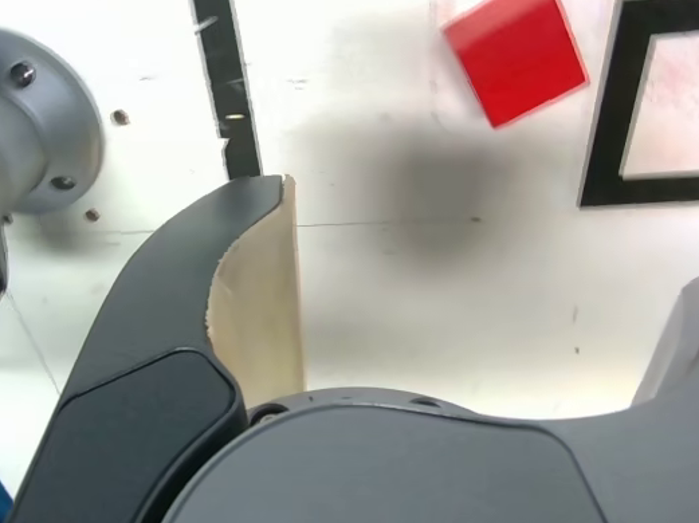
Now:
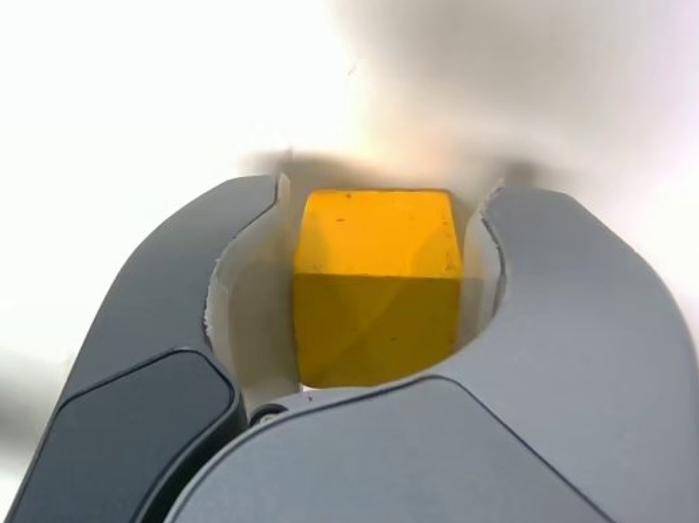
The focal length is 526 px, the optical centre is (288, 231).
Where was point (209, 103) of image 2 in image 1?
out of view
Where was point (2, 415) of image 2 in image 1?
[360, 138]
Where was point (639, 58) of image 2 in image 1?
out of view
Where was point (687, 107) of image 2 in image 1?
out of view
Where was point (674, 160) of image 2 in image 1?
out of view
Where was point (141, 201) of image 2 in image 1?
out of view
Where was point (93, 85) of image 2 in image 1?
out of view
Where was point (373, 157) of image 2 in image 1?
out of view
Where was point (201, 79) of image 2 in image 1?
out of view
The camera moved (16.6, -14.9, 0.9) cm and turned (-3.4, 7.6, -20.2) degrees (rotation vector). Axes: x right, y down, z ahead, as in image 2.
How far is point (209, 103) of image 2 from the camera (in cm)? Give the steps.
Match in image 1: out of view, so can't triangulate
Depth ≈ 15.3 cm
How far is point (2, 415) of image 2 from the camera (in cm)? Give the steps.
Match in image 1: (360, 138)
Lens distortion: small
Corrected for the turn = (360, 138) rotated by (3.4, -7.6, 20.2) degrees = (325, 126)
Disparity in x = 325 − 2 = 323 px
Pixels from centre = 325 − 288 = 37 px
Depth = (focal length × move right − pixels from centre × move ahead) / disparity = (526 × 16.6 − 37 × 0.9) / 323 = (8731.6 − 33.3) / 323 = 8698.3 / 323 = 26.9 cm
